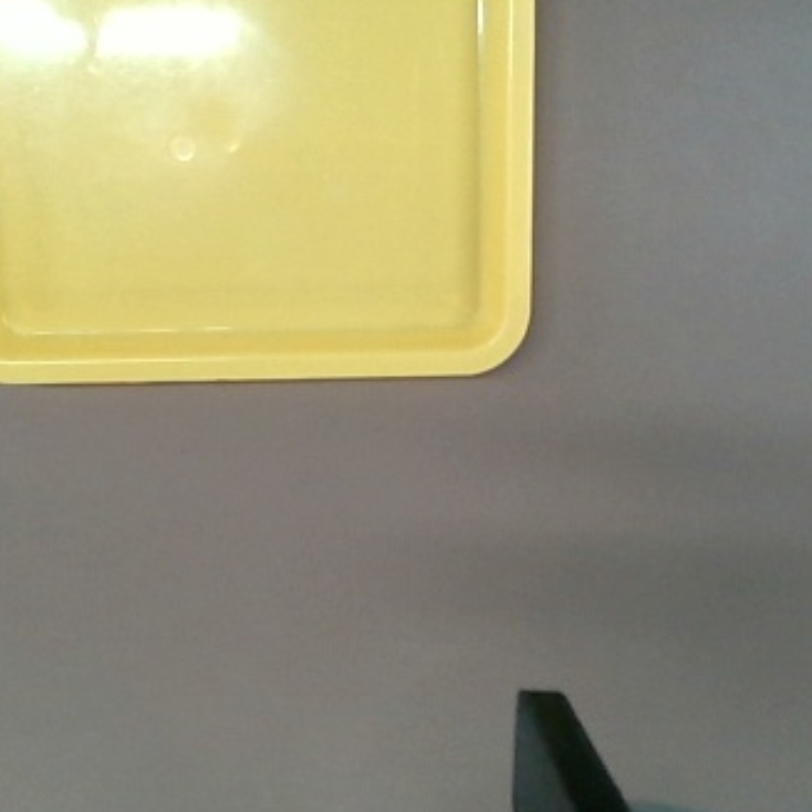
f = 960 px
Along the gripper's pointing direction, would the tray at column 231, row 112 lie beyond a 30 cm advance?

yes

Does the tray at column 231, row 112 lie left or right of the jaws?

Left, judging by the image.

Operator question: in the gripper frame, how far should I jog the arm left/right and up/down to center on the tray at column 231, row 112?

Go 2.8 cm to the left and 15.7 cm up.

